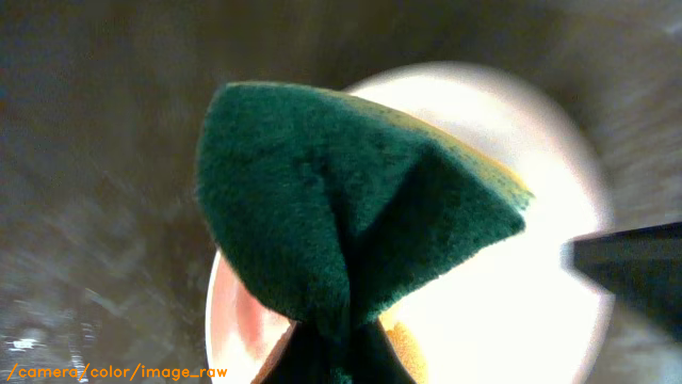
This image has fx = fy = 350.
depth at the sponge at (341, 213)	8.2 cm
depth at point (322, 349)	6.7 cm
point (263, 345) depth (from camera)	14.1 cm
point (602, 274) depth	16.1 cm
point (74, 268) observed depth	11.9 cm
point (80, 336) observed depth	12.2 cm
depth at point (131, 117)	12.0 cm
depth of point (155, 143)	12.3 cm
